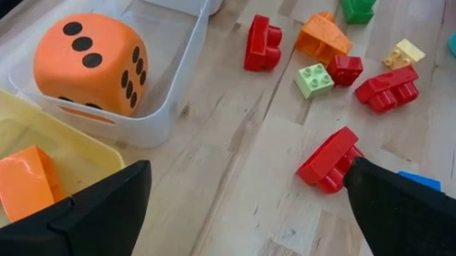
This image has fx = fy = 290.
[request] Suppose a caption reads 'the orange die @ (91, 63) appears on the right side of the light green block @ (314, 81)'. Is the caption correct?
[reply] no
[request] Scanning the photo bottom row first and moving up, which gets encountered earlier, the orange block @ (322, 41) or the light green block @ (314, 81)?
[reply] the light green block
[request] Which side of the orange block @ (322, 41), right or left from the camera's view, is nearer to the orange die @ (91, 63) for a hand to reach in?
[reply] left
